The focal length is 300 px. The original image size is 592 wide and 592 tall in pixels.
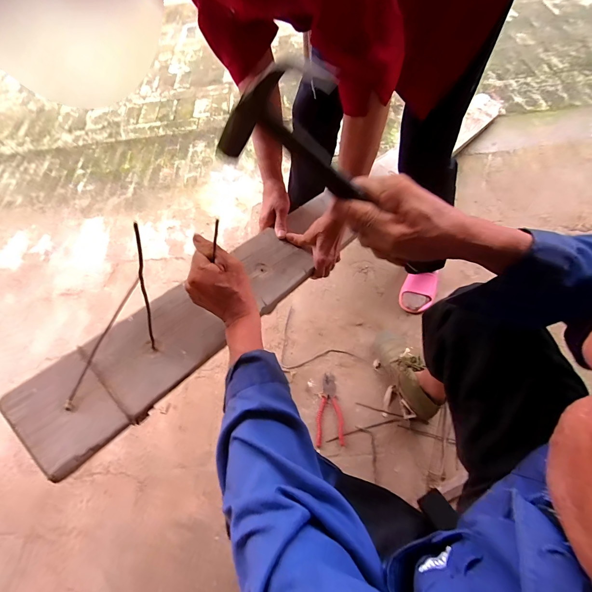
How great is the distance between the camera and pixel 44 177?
1.327m

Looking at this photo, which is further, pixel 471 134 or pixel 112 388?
pixel 471 134

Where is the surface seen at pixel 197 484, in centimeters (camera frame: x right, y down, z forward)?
(-26.0, 49.8, 78.4)

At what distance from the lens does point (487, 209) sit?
42.59 inches

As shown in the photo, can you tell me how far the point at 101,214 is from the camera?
1.226 meters

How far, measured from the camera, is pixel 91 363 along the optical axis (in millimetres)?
382

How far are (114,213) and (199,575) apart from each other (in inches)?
48.80

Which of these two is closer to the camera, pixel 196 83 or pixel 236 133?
pixel 236 133

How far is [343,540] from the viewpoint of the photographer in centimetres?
25.7

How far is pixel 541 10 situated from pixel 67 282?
3035 mm

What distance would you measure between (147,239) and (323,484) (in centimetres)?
111.1

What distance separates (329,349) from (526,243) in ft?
2.210

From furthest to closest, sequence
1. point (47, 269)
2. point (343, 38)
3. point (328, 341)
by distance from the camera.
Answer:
1. point (47, 269)
2. point (328, 341)
3. point (343, 38)

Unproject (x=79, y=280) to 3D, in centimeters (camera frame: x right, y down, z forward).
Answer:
(-79.8, -5.8, 109.1)

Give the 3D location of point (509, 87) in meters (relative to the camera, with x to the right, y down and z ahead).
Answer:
(1.133, -1.103, 1.570)

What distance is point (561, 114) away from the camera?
4.432ft

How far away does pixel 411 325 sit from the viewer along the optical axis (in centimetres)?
90.2

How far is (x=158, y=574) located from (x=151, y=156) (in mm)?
1495

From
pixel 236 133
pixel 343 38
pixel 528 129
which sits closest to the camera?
pixel 236 133

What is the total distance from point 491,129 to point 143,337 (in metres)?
1.573

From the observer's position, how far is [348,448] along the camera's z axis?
77.4 cm

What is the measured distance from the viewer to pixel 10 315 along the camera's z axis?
1.038m
